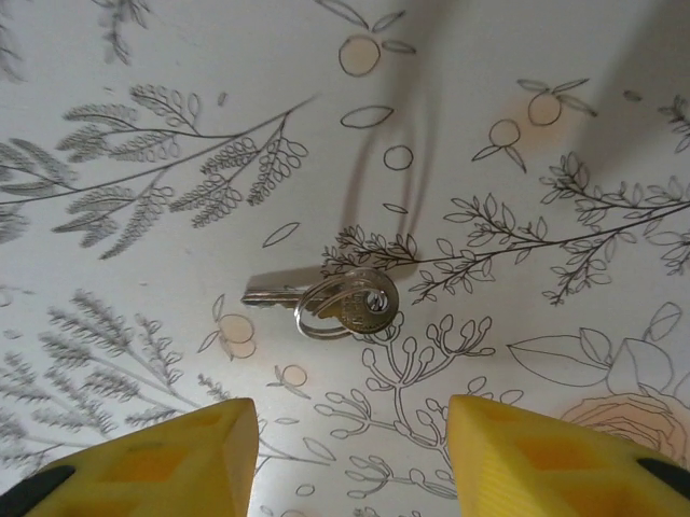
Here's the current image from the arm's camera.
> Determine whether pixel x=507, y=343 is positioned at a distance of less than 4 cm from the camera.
No.
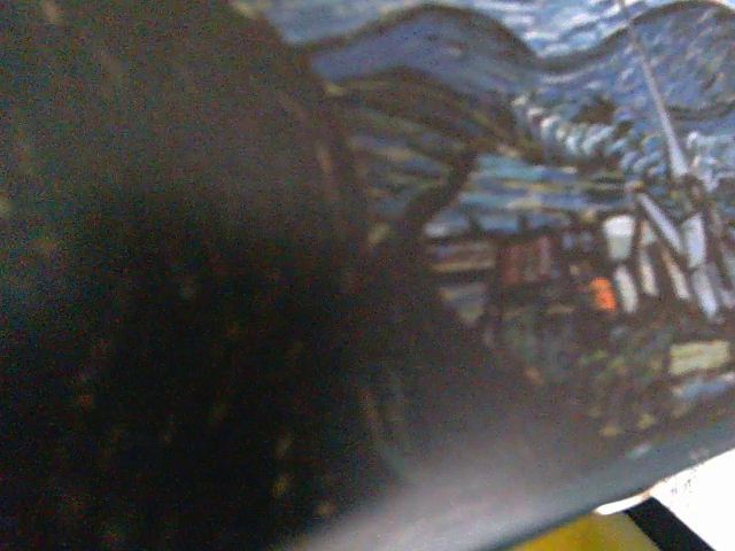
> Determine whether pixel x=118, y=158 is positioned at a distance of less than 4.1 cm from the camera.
No.
